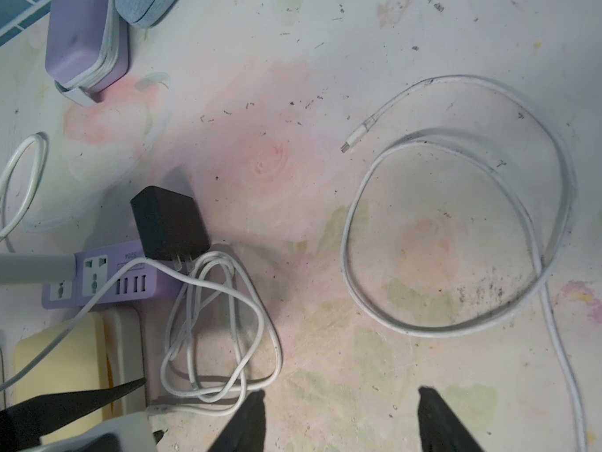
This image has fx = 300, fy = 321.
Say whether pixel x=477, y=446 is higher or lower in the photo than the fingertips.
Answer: Lower.
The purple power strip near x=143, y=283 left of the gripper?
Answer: Yes
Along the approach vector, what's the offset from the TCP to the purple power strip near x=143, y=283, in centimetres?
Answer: Roughly 15.0 centimetres.
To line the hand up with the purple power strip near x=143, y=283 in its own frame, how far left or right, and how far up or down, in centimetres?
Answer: Left 16.9 centimetres and down 6.6 centimetres.
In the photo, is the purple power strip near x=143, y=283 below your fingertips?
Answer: No.
